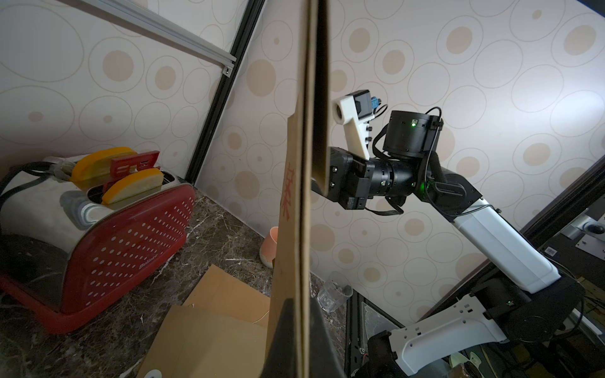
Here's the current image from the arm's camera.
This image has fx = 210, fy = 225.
estimated depth of pixel (348, 105) (millimetres) = 278
range offset pixel (148, 88) behind the red toaster at (125, 241) (millimetres) = 174
pixel (64, 268) vs pixel (431, 78) closest = pixel (64, 268)
pixel (418, 65) z-depth (millimetres) = 590
pixel (354, 354) distance from viewpoint (millimetres) = 563
depth at pixel (549, 112) (millimetres) = 546
